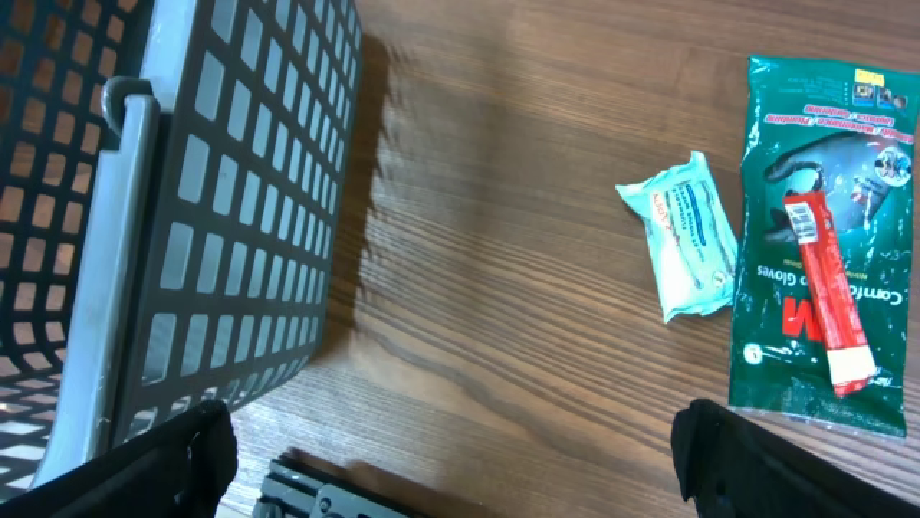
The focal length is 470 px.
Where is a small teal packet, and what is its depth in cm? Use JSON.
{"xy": [676, 203], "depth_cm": 36.2}
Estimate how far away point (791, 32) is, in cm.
41.1
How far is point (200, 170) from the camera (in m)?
0.19
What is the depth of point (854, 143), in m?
0.36
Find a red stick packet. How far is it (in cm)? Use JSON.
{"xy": [851, 361], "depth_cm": 34.4}
